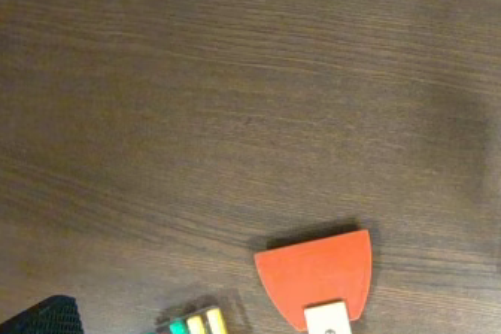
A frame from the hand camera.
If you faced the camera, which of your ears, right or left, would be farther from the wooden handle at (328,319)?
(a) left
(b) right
(b)
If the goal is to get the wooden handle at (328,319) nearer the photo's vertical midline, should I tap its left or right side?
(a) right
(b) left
(a)
